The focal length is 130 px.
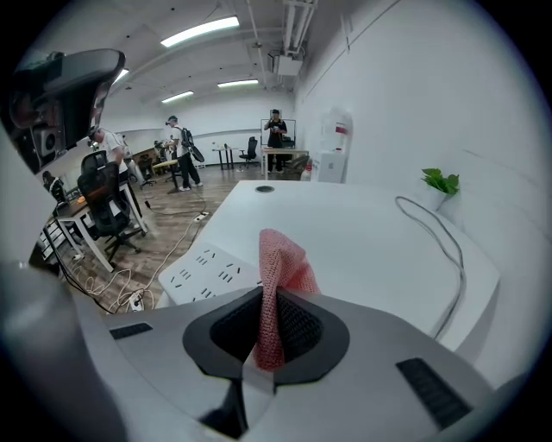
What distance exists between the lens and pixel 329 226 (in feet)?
0.876

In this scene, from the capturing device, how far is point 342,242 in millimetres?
226

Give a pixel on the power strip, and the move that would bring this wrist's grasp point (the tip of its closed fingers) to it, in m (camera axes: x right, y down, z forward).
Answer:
(212, 269), offset (-0.064, 0.002, 0.032)

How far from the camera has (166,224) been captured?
63.52 inches

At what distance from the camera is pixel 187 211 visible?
1929mm

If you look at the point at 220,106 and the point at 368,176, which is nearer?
the point at 368,176

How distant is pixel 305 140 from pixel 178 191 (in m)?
3.404

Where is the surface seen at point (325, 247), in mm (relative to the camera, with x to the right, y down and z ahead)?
(90, 44, 216)

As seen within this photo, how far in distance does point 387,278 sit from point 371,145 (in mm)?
1166

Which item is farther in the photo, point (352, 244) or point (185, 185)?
point (185, 185)

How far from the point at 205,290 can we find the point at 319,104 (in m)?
2.897

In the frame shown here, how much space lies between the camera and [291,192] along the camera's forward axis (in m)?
0.422

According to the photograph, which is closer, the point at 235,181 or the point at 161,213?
the point at 161,213

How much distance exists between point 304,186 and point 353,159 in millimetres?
1060

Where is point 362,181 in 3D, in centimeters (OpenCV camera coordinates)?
(78.8, -36.0, 100.3)

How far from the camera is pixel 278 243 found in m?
0.125

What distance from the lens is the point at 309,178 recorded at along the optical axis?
220.7 cm

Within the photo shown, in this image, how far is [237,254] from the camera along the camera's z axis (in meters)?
0.202
